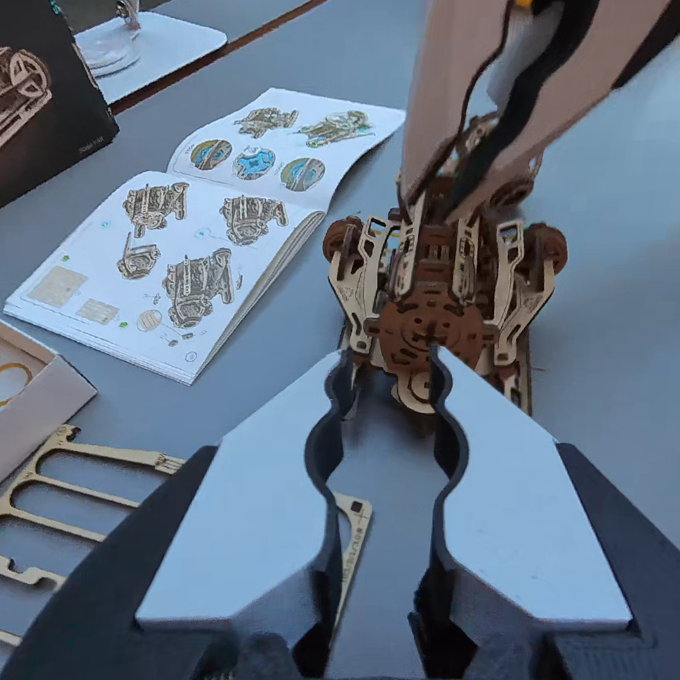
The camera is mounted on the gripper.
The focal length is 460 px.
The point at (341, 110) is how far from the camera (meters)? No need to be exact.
0.43 m
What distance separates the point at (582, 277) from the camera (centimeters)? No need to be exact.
27 cm
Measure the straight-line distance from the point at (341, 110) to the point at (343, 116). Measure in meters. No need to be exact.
0.01 m
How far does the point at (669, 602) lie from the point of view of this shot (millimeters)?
56 mm
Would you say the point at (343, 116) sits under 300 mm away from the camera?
no
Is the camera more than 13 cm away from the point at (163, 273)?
yes
